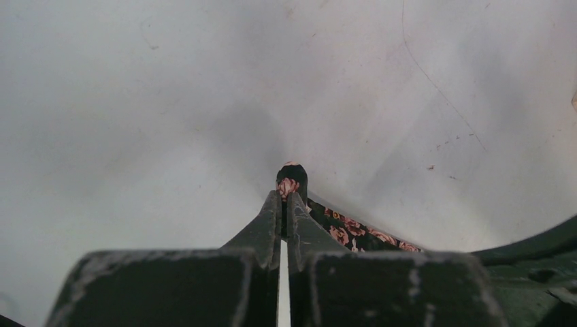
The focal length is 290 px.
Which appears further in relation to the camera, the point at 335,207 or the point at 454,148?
the point at 454,148

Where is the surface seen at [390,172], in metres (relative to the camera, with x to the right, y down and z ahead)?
(0.082, 0.007, 0.241)

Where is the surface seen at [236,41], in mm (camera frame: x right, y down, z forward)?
(-35, -78, 187)

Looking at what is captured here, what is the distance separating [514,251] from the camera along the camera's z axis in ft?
0.47

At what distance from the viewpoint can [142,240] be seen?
0.17m

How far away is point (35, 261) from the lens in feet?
0.49

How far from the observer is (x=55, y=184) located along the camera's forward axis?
0.498 feet

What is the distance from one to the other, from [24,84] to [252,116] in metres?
0.12

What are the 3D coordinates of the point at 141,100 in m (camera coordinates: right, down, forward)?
(-0.086, -0.036, 0.166)

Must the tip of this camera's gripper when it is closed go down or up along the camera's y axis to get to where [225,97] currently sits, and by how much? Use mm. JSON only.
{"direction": "up", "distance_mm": 60}

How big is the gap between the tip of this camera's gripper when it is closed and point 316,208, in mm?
61

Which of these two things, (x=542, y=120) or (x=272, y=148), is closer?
(x=272, y=148)

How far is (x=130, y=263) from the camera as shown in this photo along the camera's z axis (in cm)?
3.4

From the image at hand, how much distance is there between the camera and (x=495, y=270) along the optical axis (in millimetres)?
137

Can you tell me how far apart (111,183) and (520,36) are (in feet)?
1.31

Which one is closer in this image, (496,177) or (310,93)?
(310,93)

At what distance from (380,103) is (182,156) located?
0.511 feet

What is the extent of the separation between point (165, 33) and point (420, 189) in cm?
22.8

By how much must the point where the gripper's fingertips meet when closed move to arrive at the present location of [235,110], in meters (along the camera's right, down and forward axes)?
(-0.033, -0.052, 0.039)

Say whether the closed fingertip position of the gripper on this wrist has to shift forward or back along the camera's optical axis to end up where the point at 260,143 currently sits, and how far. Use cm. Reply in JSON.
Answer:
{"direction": "forward", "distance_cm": 4.6}

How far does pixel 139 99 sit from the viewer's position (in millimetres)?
166

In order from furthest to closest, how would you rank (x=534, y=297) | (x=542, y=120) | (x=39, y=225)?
(x=542, y=120), (x=39, y=225), (x=534, y=297)

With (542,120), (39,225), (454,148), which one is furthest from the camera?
(542,120)

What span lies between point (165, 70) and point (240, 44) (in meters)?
0.05

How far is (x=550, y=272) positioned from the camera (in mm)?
120

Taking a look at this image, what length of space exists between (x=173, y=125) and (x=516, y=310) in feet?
0.66

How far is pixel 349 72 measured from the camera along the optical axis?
0.22 m
